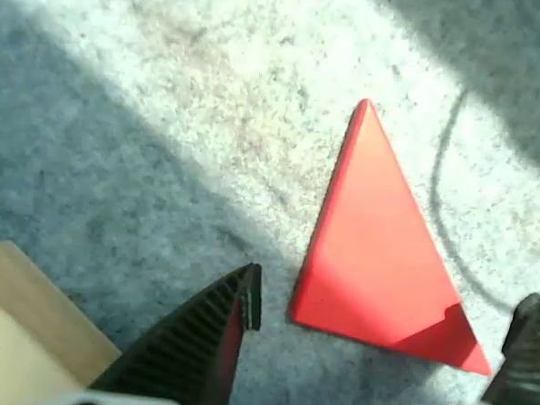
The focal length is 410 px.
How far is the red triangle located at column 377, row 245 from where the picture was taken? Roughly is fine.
Approx. 13 cm.
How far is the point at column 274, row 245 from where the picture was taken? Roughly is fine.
Approx. 13 cm.
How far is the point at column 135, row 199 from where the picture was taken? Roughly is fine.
Approx. 12 cm.
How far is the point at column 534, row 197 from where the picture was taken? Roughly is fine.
Approx. 13 cm.
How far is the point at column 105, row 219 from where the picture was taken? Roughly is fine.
Approx. 12 cm.
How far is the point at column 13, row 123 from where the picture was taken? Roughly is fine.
Approx. 12 cm.
